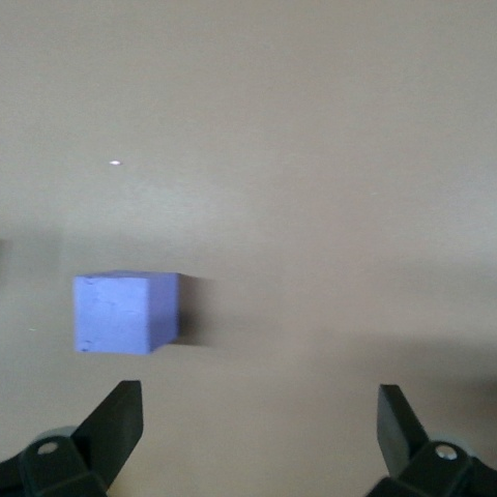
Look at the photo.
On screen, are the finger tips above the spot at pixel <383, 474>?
Yes.
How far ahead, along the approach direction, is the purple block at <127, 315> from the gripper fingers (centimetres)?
Roughly 14.5 cm.
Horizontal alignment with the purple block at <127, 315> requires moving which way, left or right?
Left, that's it.
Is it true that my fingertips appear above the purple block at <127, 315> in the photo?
No.
